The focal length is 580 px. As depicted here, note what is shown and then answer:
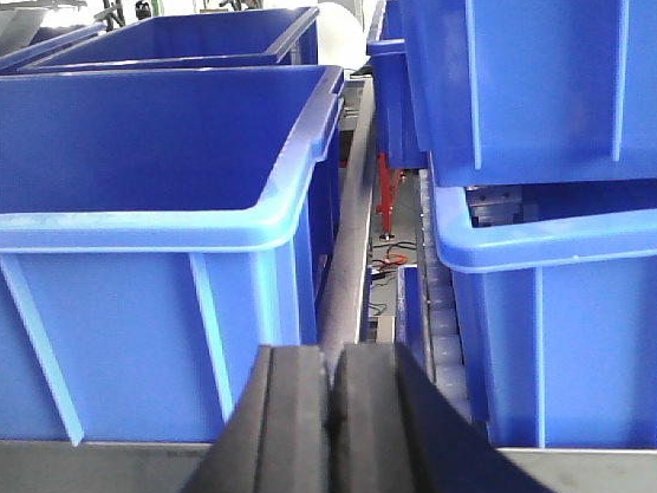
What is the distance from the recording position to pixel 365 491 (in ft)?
0.250

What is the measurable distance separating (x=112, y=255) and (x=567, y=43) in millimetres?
243

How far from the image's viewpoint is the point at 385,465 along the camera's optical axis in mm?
81

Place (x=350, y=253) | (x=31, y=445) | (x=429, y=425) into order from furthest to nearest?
1. (x=350, y=253)
2. (x=31, y=445)
3. (x=429, y=425)

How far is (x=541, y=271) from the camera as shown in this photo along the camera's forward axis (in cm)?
28.0

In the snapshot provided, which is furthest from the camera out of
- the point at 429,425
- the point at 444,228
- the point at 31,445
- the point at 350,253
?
the point at 350,253

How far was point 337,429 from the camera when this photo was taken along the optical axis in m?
0.090

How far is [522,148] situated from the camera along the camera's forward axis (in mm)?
309

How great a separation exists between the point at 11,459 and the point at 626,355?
36.2 centimetres

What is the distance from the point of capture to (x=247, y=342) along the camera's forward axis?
0.310 m

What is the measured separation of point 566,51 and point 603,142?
5.3cm

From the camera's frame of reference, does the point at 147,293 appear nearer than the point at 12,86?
Yes

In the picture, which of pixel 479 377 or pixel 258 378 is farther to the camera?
pixel 479 377

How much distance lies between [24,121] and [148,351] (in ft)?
1.336

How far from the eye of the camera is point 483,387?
34.1 cm

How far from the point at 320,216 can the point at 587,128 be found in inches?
9.77

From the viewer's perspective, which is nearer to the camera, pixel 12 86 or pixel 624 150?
pixel 624 150

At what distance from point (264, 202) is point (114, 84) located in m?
0.382

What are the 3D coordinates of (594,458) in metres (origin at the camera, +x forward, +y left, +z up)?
(0.333, -0.149, -0.118)

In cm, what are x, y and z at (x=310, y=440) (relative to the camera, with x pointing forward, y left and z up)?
(8.5, 0.3, -2.8)

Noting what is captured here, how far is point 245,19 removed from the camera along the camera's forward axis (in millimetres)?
1030

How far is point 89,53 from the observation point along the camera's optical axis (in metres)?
0.786

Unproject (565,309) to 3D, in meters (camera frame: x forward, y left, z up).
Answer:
(0.293, -0.118, -0.031)
